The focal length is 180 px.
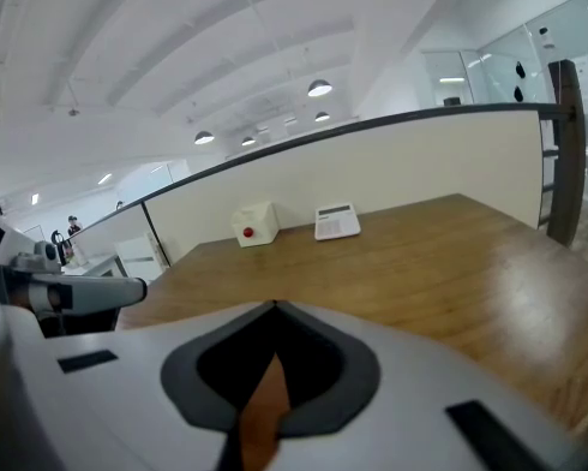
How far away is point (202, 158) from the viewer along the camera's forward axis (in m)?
4.875

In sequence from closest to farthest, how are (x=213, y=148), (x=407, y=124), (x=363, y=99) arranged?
1. (x=407, y=124)
2. (x=363, y=99)
3. (x=213, y=148)

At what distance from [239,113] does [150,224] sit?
4880 mm

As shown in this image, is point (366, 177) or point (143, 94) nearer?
point (366, 177)

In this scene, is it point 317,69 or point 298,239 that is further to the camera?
point 317,69

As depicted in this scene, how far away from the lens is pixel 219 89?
10.398 ft

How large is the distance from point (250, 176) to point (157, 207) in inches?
19.35

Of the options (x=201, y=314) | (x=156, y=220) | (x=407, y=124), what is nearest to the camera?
(x=201, y=314)

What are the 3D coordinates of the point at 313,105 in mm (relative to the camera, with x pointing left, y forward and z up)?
(-639, 4435, 3732)

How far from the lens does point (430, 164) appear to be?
0.459 meters

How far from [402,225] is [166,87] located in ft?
15.397

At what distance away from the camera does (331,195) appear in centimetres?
55.2

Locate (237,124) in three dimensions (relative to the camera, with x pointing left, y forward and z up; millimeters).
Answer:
(1677, 4599, 3288)

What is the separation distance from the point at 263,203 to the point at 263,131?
218.12 inches

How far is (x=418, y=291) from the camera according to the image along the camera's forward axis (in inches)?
9.60

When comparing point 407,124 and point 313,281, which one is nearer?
point 313,281

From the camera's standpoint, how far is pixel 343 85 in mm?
3803

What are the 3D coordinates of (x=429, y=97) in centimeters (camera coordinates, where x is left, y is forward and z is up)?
(-236.1, 217.1, 221.2)

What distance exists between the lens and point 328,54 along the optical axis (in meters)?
2.900

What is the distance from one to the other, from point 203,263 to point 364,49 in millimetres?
4700

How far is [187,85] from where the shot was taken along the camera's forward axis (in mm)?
2720

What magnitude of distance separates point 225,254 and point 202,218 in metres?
0.222

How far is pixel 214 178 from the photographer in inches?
22.97
